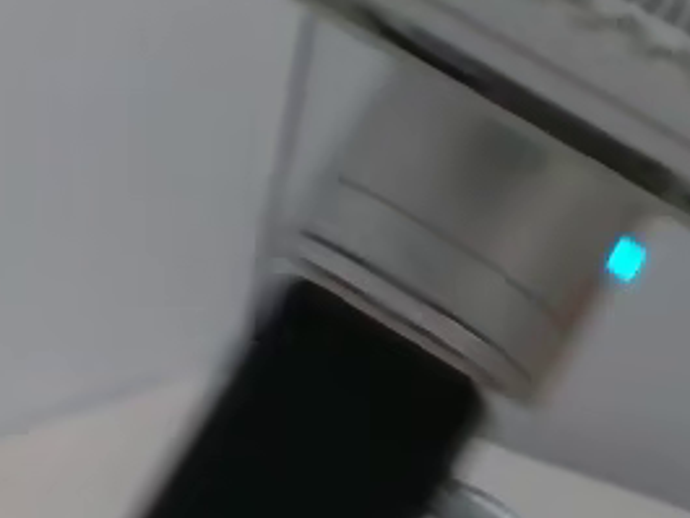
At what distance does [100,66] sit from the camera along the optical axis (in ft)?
2.51

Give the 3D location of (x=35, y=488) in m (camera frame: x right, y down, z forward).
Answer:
(-0.138, 0.103, 0.734)

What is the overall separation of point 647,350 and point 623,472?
0.08 meters

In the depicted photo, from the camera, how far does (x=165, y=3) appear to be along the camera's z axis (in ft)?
2.62

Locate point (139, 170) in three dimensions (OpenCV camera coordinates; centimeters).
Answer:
(-10.5, -4.5, 82.3)

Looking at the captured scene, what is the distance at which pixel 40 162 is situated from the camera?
29.27 inches

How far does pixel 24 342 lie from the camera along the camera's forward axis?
77.5 cm

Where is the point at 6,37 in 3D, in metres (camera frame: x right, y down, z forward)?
(-0.143, -0.095, 0.694)

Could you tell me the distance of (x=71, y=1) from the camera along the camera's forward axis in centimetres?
72.7

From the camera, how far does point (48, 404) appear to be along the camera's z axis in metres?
0.81

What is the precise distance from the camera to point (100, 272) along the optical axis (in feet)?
2.68

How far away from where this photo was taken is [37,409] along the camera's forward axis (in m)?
0.80

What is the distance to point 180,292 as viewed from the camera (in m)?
0.89
